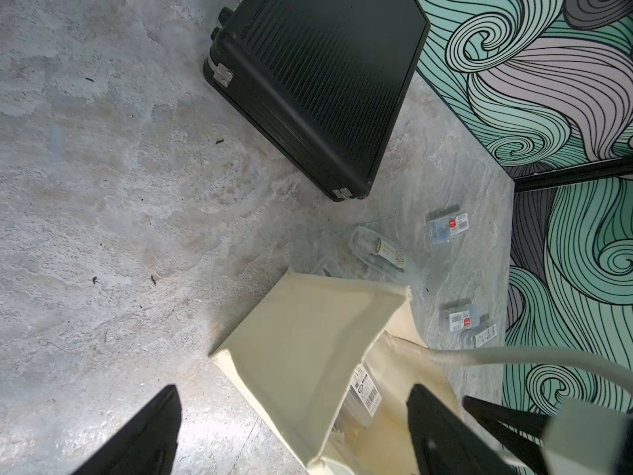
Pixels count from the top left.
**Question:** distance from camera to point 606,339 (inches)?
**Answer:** 26.0 inches

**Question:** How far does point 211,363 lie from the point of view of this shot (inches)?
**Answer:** 10.0 inches

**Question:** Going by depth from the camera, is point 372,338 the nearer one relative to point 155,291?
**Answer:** yes

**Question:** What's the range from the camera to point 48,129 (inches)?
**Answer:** 7.4 inches

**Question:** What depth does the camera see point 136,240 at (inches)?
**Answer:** 8.7 inches

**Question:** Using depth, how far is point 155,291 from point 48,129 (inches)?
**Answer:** 5.7 inches

